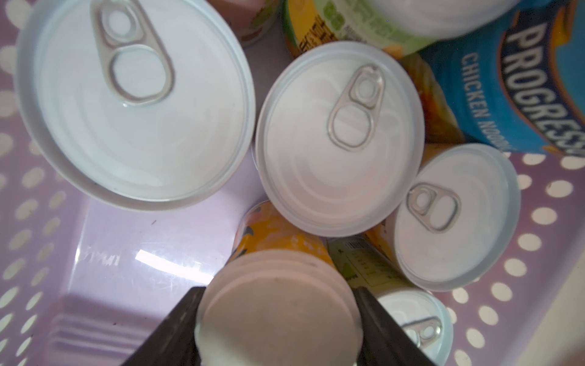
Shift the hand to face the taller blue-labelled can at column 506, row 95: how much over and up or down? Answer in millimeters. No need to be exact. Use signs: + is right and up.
[+81, +81]
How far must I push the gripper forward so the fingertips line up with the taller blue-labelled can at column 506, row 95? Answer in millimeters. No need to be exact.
19
